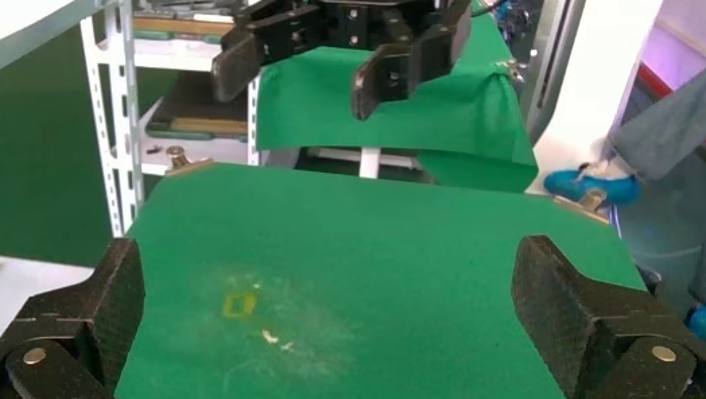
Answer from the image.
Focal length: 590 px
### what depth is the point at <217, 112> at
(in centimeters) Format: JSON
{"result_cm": 200.8}

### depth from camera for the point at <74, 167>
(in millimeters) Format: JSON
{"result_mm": 2289}

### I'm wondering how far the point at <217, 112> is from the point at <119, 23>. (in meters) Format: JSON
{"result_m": 1.372}

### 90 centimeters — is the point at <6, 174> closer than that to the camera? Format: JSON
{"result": false}

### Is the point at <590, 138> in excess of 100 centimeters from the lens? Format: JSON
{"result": true}

